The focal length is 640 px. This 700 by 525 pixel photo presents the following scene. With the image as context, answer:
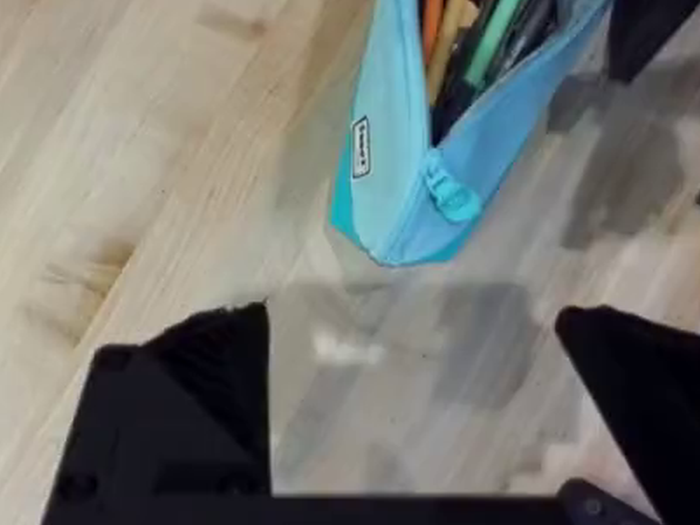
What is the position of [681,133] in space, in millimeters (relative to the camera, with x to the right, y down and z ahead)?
(192, -75, 400)

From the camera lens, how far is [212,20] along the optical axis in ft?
1.331

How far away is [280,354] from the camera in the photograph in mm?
380

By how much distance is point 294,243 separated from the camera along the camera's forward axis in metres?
0.389

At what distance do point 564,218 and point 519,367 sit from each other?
0.091m

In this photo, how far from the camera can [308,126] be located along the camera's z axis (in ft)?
1.305

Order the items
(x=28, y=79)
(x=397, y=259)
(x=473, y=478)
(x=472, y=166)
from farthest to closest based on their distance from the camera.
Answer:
1. (x=28, y=79)
2. (x=473, y=478)
3. (x=397, y=259)
4. (x=472, y=166)

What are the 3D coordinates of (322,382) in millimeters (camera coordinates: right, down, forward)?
(-17, 72, 379)

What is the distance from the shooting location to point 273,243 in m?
0.388

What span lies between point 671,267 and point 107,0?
38.5 centimetres

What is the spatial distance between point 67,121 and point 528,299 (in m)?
0.308

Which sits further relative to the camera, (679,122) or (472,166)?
(679,122)

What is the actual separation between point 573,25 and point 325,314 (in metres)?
0.199

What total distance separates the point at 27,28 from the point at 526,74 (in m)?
0.318

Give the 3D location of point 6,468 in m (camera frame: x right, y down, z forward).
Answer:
(-0.213, 0.128, 0.369)

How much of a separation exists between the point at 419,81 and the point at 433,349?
0.521 ft

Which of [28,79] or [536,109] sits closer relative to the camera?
[536,109]

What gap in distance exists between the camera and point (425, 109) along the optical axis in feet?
0.981

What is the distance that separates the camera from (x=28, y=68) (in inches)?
15.76

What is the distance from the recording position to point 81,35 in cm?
40.3

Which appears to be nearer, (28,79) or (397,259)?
(397,259)

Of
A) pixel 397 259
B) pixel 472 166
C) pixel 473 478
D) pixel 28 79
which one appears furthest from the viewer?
pixel 28 79

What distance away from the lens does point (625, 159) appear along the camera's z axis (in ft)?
1.304
